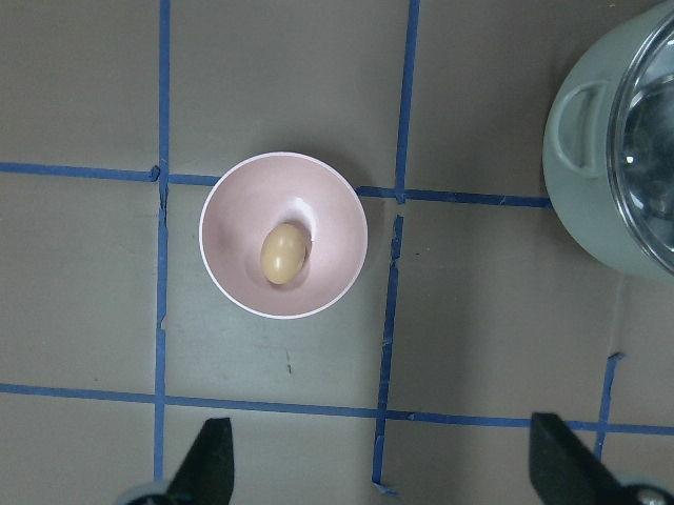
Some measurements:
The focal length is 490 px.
Q: Compare the true physical dimensions of the egg and the bowl seen at (272,189). Which is smaller?
A: The egg.
Q: right or left: where does the lid have to go to get to the bowl seen at (272,189)?
A: Left.
Q: Is the lid positioned on the right or on the left of the egg, as seen in the image?
A: Right.
Q: In image coordinates, must the egg move up or down to reach the lid?
A: Up.
